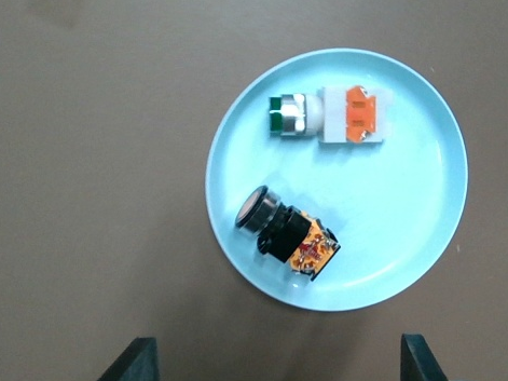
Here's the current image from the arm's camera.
Q1. Using clock directions with 12 straight ahead, is the light blue plate at (388,196) nearer 3 o'clock or 9 o'clock for someone in front of the camera facing it?
A) 9 o'clock
B) 3 o'clock
A1. A)

Q2. Which way should the camera turn, left or right, for the light blue plate at (388,196) to leave the frame before whatever is at the centre of the current view does?
A) right
B) left
A2. B)

